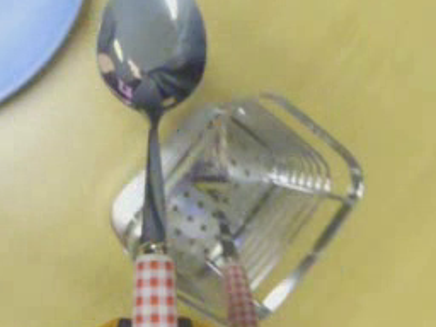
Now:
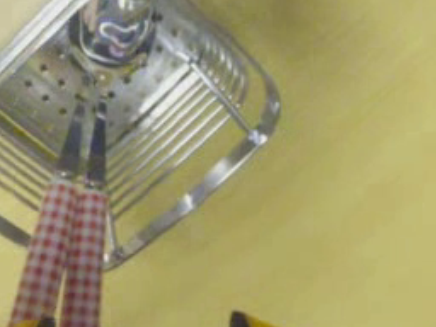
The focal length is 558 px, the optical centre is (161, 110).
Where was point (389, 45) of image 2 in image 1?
[417, 142]
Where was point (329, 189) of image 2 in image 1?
[398, 268]
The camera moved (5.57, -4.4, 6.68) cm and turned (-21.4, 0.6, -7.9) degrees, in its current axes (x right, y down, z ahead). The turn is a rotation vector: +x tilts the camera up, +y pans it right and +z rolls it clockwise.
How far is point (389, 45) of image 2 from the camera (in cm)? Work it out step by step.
Same point in image 1: (417, 142)
Lens distortion: too large to triangulate
Depth by eye ≈ 29.2 cm
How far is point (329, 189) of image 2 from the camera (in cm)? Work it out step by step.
Same point in image 1: (398, 268)
Lens distortion: too large to triangulate
Depth by eye ≈ 32.2 cm
